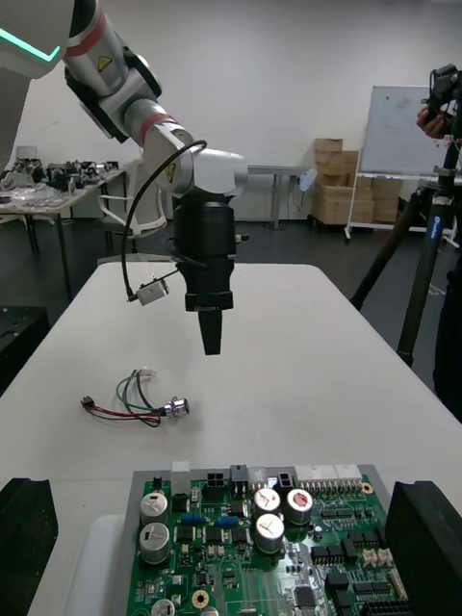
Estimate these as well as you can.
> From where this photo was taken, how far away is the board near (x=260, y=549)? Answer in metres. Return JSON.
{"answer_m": 0.239}
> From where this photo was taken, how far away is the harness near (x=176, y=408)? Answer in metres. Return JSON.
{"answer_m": 0.545}
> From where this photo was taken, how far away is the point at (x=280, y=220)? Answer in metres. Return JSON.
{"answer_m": 5.530}
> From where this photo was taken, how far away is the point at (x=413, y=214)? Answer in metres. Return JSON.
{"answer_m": 1.121}
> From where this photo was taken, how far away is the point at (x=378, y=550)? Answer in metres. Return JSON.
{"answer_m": 0.239}
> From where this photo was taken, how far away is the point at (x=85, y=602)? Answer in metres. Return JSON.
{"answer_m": 0.227}
